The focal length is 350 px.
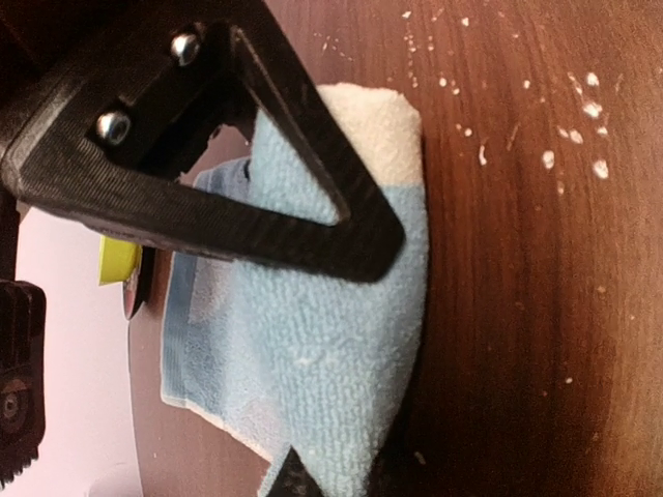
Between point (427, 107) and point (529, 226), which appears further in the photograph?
point (427, 107)

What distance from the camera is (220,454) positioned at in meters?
0.189

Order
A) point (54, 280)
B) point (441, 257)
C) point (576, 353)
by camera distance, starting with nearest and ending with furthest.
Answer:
point (576, 353) → point (441, 257) → point (54, 280)

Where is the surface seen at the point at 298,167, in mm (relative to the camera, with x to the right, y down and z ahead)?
(-9, -20, 75)

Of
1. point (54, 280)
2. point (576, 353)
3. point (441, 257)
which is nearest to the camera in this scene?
point (576, 353)

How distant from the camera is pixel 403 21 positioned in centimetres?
10.8

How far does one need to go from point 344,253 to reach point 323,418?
3.6cm

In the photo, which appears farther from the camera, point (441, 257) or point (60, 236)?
point (60, 236)

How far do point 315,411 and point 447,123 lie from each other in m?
0.084

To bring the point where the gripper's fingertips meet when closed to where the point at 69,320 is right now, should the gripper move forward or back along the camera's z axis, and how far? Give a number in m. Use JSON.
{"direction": "forward", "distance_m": 0.334}

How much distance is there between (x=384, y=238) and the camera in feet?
0.248

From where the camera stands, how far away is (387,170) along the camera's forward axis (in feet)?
0.262

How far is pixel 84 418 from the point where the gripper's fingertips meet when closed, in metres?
0.565

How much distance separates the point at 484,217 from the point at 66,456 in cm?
65.6

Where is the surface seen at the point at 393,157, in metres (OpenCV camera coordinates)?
(0.012, -0.024, 0.080)

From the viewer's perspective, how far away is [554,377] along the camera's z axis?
65 millimetres

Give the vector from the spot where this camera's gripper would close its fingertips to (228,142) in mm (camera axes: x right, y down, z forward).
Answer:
(-76, -130, 122)

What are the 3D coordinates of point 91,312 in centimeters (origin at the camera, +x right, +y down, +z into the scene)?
(-39.5, 8.4, 45.4)

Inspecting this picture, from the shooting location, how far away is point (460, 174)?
0.089 metres

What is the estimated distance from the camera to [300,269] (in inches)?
2.78

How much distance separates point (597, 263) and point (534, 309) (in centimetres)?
1.8

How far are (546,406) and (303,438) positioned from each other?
55 millimetres

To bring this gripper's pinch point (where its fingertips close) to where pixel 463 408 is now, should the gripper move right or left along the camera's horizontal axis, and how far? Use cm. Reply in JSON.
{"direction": "right", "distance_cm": 3.1}

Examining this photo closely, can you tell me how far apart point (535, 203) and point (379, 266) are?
4.0 cm

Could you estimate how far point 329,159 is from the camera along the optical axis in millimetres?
70

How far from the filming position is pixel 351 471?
0.066 meters
